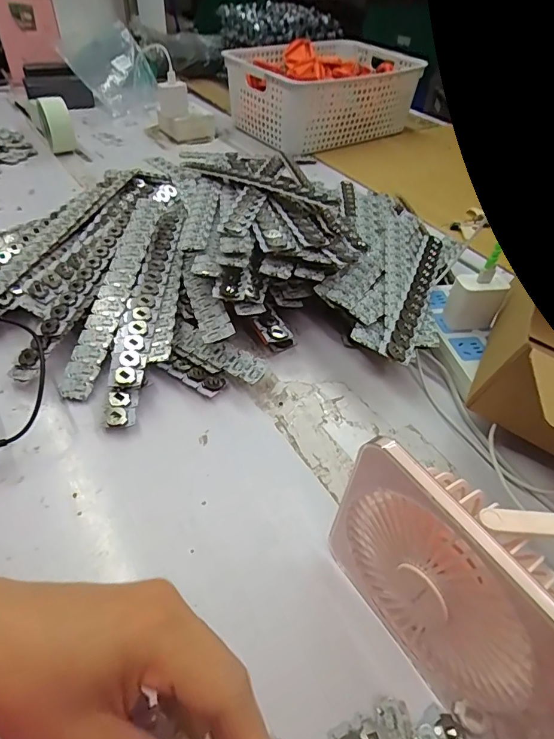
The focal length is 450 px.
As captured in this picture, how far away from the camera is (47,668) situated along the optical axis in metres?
0.169

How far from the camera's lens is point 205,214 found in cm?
50.7

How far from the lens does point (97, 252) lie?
1.590ft

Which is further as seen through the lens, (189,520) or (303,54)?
(303,54)

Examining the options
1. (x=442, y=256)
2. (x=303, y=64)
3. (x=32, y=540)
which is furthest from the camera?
(x=303, y=64)

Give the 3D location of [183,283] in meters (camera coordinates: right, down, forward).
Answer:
(-0.097, -0.089, 0.474)

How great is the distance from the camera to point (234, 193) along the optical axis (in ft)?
1.793

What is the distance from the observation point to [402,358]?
1.330 ft

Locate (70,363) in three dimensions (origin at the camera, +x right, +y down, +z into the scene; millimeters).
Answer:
(-191, -5, 417)

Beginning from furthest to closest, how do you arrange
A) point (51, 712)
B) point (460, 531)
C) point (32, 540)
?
point (32, 540)
point (460, 531)
point (51, 712)

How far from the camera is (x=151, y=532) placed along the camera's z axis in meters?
0.324

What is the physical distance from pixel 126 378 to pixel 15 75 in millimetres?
1300

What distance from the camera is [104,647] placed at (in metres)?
0.173

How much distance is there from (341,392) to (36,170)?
653 millimetres

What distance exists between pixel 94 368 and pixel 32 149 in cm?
61.6

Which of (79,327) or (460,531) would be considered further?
(79,327)

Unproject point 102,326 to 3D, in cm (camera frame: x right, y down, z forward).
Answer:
(-16.9, -4.1, 43.9)

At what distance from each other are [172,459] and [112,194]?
385 millimetres

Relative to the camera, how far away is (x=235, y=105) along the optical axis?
0.911 metres

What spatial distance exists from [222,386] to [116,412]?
0.318ft

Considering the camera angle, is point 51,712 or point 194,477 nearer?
point 51,712

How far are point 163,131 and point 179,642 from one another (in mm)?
911

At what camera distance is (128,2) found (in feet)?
3.697
